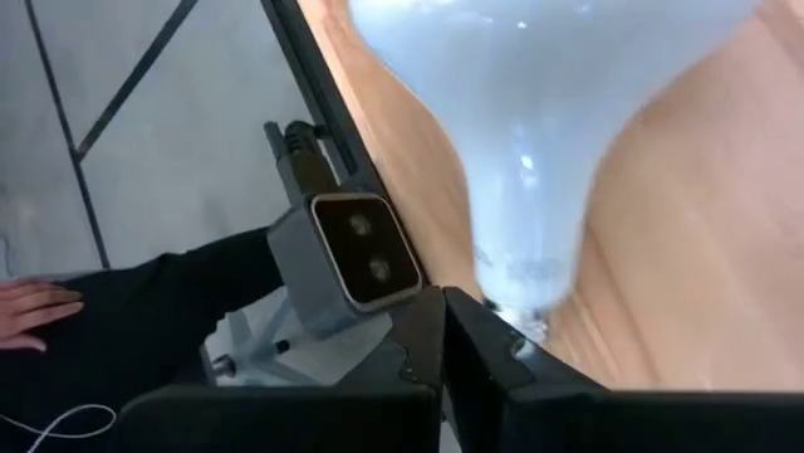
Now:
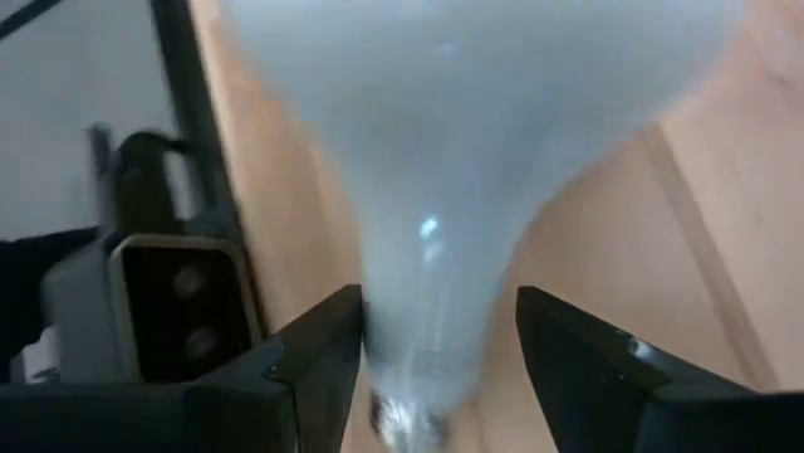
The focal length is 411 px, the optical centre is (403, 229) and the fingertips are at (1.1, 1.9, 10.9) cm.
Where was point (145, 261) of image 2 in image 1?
[331, 210]
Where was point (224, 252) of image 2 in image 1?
[380, 199]
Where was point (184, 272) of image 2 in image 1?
[356, 216]
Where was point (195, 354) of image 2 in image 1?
[379, 276]
